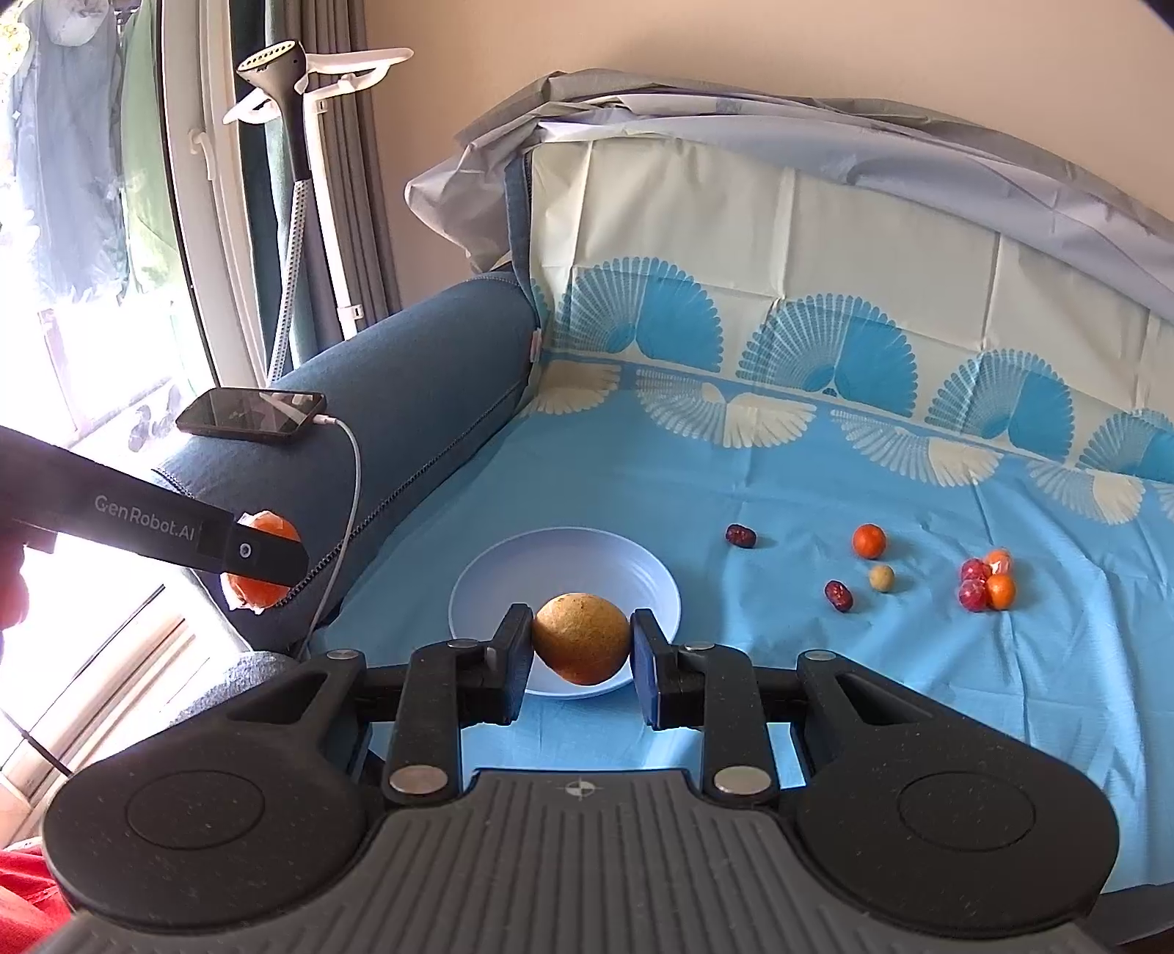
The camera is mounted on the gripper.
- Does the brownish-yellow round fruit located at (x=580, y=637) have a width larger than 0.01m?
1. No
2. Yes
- 2
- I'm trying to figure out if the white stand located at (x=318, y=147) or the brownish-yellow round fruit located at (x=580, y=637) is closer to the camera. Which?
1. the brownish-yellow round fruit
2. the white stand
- 1
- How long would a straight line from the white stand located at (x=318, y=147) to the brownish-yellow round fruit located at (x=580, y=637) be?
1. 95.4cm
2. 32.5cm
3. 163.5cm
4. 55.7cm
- 1
